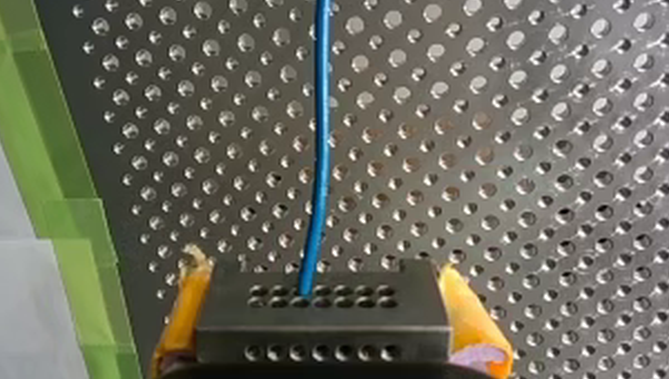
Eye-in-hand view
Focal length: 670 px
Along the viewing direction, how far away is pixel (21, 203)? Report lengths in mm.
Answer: 420 mm.
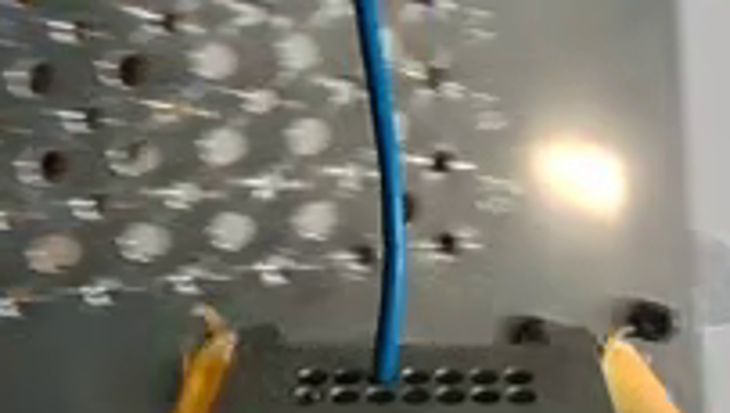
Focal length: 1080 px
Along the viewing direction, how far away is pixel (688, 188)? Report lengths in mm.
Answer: 262 mm.
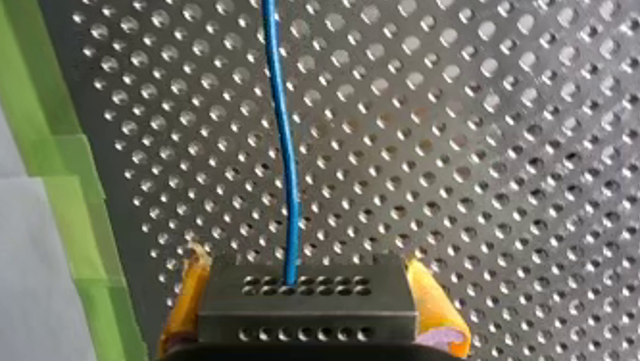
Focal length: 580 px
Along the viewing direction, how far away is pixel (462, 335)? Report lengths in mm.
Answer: 122 mm.
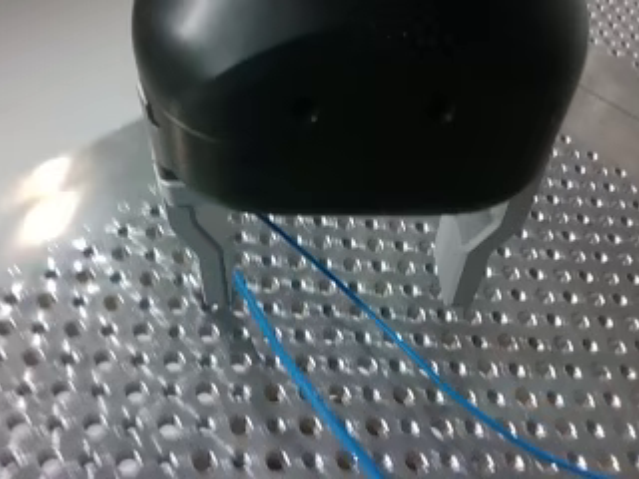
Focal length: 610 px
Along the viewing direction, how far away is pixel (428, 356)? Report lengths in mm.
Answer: 279 mm.
